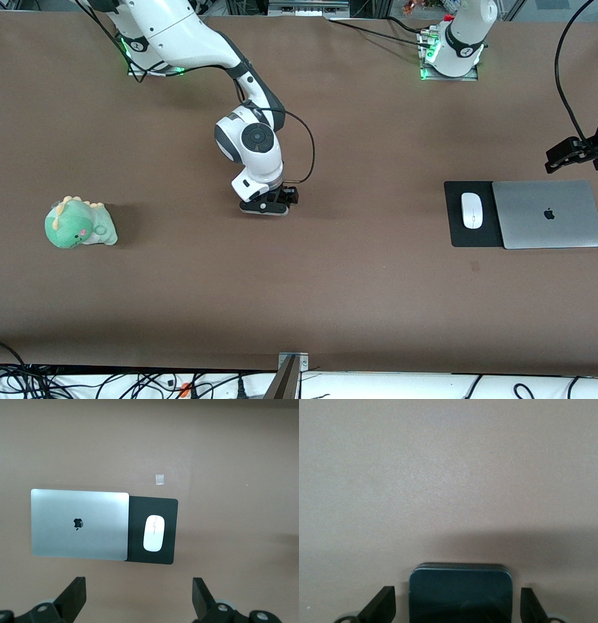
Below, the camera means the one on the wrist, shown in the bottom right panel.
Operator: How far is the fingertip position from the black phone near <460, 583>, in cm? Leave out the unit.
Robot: 2.2
